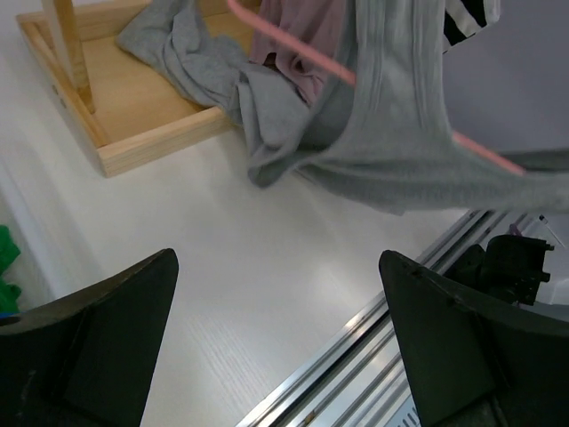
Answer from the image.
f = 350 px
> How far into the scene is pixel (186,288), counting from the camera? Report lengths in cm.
43.3 centimetres.
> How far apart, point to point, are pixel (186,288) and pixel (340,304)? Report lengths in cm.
21.3 centimetres.
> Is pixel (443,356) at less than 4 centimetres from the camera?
No.
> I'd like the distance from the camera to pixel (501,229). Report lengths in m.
0.660 metres.
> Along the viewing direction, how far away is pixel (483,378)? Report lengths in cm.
7.6 centimetres.
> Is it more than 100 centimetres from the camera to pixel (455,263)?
No.
